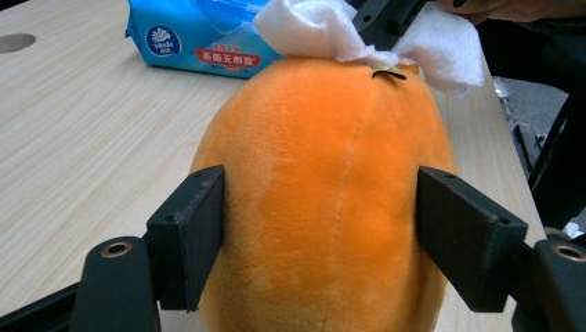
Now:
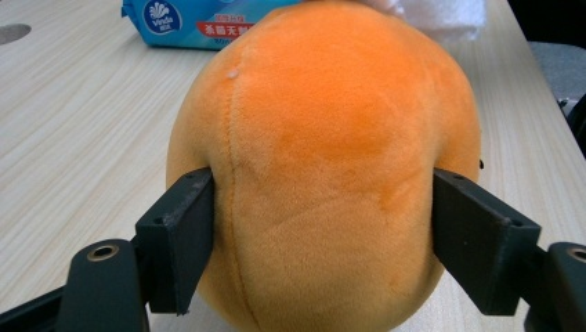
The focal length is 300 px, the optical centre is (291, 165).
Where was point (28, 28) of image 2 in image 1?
[33, 38]
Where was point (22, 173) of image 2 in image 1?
[18, 180]
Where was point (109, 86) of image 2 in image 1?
[108, 101]
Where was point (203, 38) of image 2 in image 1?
[200, 62]
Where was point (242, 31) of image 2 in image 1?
[237, 59]
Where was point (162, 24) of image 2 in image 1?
[163, 47]
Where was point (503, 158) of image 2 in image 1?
hidden
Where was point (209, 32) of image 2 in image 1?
[206, 58]
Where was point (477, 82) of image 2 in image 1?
[447, 122]
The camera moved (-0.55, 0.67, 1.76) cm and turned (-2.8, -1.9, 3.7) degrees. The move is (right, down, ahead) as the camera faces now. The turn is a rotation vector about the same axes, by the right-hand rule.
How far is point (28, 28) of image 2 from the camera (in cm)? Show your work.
In image 1: (33, 38)
Lens distortion: small
With the camera's turn undone = (33, 38) rotated by (2.8, 1.9, -3.7) degrees = (37, 41)
Disparity in y = 41 − 28 = 13 px
Pixels from centre = 41 − 165 = -124 px
Depth = (focal length × move down − pixels from centre × move ahead) ÷ disparity = (300 × 0.67 − (-124) × 1.76) ÷ 13 = (201 − (-218.24)) ÷ 13 = 419.24 ÷ 13 = 32.2 cm
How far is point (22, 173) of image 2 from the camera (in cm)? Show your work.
In image 1: (18, 180)
Lens distortion: small
With the camera's turn undone = (18, 180) rotated by (2.8, 1.9, -3.7) degrees = (37, 182)
Disparity in x = 37 − 22 = 15 px
Pixels from centre = 37 − 291 = -254 px
Depth = (focal length × move right − pixels from centre × move ahead) ÷ disparity = (300 × (-0.55) − (-254) × 1.76) ÷ 15 = (-165 − (-447.04)) ÷ 15 = 282.04 ÷ 15 = 18.8 cm
